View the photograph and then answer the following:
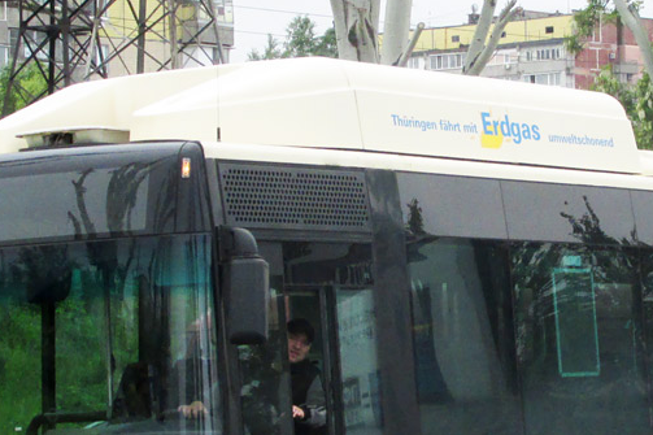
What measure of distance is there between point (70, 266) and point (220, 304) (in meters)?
0.79

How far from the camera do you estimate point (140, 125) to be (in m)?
9.77

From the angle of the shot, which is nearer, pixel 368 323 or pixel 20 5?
pixel 368 323

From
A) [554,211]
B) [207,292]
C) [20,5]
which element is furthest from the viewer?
[20,5]

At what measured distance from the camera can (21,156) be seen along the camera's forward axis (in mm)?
9432

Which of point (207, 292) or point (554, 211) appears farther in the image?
point (554, 211)

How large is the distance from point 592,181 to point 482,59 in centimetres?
551

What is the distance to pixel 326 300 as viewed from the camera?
9.54 metres

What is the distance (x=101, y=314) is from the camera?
8973mm

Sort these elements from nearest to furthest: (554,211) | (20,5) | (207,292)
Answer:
(207,292) < (554,211) < (20,5)

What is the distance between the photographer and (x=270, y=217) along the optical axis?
933cm

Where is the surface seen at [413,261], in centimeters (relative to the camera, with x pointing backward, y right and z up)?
(-1003, 47, -24)

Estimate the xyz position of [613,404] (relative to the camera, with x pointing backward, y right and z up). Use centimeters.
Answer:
(-1112, 173, -113)

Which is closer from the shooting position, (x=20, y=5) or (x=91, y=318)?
(x=91, y=318)

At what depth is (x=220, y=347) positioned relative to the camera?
886cm

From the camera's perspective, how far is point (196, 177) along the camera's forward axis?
354 inches

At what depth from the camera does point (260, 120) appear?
9.82 meters

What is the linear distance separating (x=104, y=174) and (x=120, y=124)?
35.7 inches

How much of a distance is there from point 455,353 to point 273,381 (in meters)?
1.38

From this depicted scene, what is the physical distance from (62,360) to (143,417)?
51cm

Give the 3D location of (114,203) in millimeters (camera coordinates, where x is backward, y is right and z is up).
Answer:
(-9051, -1020, 68)

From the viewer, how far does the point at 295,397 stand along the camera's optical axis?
9.24 meters

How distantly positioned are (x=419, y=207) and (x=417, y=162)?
0.27m
